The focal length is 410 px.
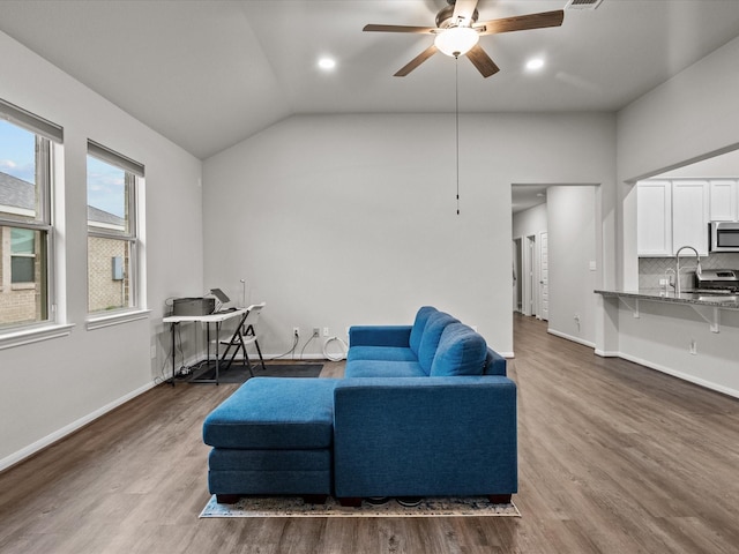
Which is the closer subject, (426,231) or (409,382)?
(409,382)

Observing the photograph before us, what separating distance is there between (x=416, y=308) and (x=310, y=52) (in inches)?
124

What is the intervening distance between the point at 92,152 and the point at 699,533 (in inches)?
180

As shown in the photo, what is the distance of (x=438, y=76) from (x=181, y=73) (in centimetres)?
249

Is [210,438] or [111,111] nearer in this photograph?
[210,438]

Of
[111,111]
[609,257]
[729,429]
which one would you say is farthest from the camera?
[609,257]

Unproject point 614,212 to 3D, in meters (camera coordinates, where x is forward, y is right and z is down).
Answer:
(5.33, 3.15, -0.82)

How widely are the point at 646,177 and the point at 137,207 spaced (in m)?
5.65

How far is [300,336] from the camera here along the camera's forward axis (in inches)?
213

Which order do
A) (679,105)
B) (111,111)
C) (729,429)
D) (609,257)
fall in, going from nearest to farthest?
(729,429) → (111,111) → (679,105) → (609,257)

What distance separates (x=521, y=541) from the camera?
5.81 feet

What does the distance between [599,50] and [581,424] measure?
330 cm

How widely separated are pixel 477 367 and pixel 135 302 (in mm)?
3507

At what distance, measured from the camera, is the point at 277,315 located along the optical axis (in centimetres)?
541

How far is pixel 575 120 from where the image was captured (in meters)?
5.36

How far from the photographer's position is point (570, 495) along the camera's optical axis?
7.00 feet

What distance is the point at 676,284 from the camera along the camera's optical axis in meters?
5.06

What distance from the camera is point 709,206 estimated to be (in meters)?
5.20

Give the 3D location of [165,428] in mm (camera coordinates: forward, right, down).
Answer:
(3104, -1525, 1136)

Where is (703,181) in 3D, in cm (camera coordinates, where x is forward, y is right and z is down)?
(520, 419, -119)

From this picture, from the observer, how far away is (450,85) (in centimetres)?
456

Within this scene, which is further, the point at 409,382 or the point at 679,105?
the point at 679,105

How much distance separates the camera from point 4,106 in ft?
8.27
